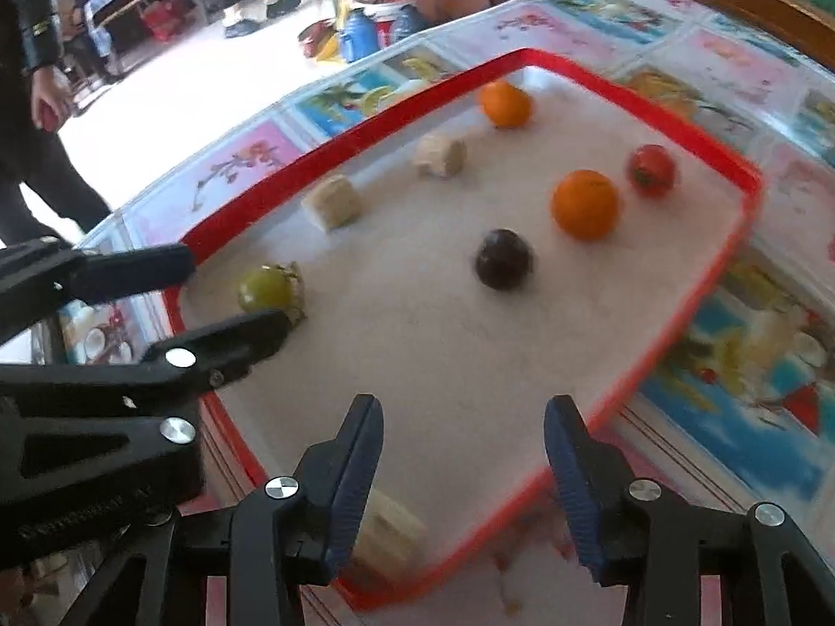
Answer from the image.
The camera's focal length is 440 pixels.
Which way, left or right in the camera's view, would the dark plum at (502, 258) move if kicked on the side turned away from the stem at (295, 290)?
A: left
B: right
A
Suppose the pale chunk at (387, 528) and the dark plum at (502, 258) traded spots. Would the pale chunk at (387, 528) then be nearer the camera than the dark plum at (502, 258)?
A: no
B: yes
A
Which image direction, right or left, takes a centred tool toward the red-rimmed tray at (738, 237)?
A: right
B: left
A
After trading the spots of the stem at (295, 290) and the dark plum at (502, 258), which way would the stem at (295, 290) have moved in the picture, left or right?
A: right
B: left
A
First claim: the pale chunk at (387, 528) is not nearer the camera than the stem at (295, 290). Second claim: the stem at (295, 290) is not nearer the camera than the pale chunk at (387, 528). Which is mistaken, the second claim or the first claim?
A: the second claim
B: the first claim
B
